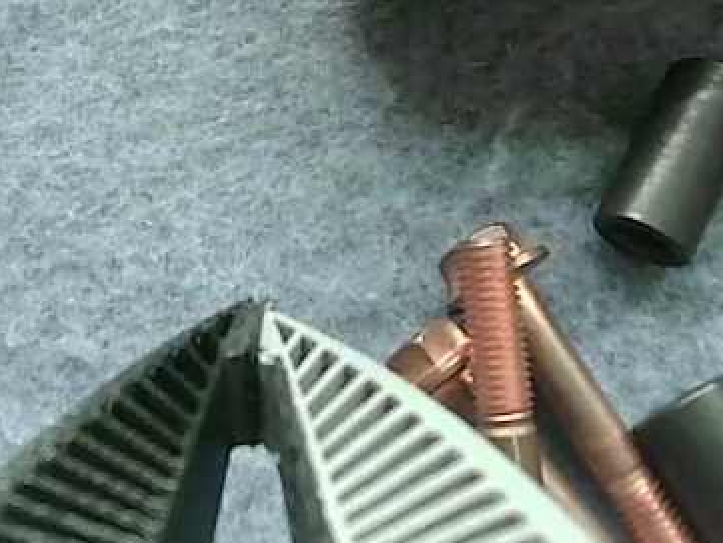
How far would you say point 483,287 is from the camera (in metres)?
0.14

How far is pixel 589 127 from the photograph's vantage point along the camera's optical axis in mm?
176

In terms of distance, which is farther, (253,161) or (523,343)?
(253,161)

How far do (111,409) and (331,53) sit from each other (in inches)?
4.14

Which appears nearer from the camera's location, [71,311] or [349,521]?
[349,521]

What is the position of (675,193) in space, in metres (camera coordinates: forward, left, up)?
(0.156, -0.053, 0.013)

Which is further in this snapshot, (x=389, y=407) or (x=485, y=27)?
(x=485, y=27)

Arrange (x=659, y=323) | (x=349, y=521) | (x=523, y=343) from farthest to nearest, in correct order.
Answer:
1. (x=659, y=323)
2. (x=523, y=343)
3. (x=349, y=521)

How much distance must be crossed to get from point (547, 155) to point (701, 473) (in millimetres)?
63

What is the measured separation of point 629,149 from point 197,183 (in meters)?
0.08

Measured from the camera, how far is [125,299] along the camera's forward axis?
0.18 meters

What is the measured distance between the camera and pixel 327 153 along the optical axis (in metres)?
0.18

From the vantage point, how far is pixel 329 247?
0.573ft

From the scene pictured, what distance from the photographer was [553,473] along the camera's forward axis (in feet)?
0.50

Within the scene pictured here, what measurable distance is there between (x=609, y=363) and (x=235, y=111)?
0.09m

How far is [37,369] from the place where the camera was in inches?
6.84

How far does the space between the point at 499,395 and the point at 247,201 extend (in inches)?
2.58

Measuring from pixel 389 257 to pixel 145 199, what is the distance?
2.01 inches

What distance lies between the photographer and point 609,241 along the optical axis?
169mm

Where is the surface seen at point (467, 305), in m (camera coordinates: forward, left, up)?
(0.145, -0.017, -0.005)

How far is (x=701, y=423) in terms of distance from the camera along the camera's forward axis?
147mm

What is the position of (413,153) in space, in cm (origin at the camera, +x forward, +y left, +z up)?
(17.8, -1.0, 2.3)

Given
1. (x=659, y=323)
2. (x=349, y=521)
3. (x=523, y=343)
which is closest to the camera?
(x=349, y=521)
